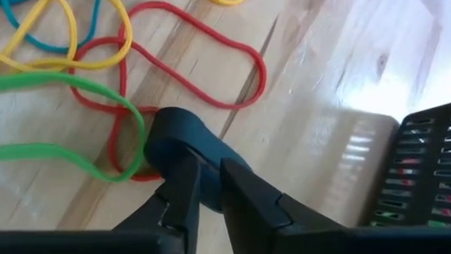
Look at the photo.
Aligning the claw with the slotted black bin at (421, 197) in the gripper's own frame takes 110 mm right and 31 mm down.
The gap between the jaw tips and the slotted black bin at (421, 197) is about 118 mm.
